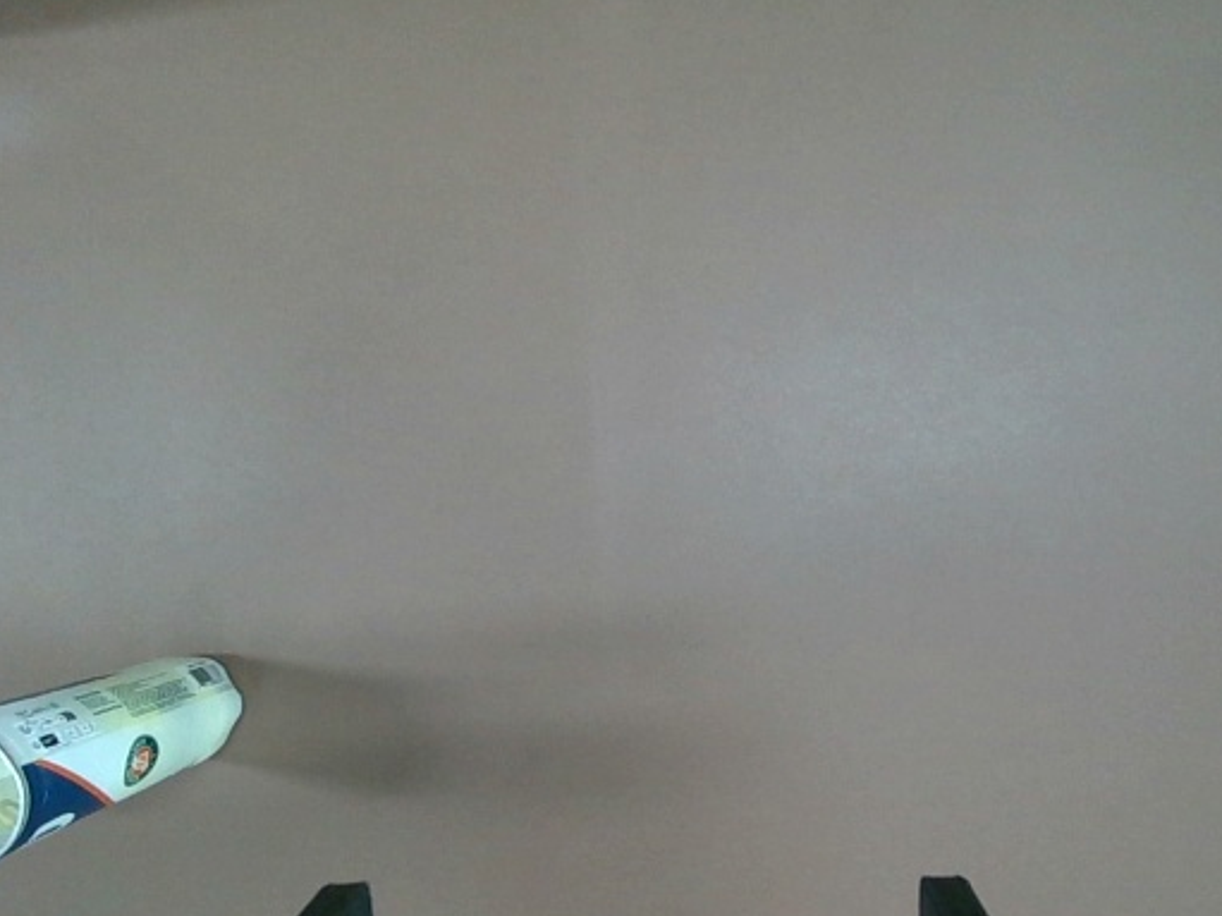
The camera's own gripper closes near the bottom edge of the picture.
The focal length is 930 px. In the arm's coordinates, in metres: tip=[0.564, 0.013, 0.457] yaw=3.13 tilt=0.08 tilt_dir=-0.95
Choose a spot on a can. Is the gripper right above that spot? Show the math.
Can: at (29, 764)
Going straight down, the gripper lands at: (720, 614)
Offset right in the image ≈ -0.320 m
Offset up in the image ≈ -0.046 m
Image right, in the arm's axes = (cos(yaw), sin(yaw)) = (cos(3.13), sin(3.13)) = (-1.000, 0.012)
Image up, in the arm's axes = (-sin(yaw), cos(yaw)) = (-0.012, -1.000)
Move = offset right × image right + offset up × image up = -0.320 × (-1.000, 0.012) + (-0.046) × (-0.012, -1.000) = (0.321, 0.042) m
Goal = tip + move = (0.564, 0.013) + (0.321, 0.042) = (0.885, 0.055) m
Distance to move = √(0.321² + 0.042²) = 0.324 m
Lined up (within 0.02 m)? 0.324 ≥ 0.02, so no
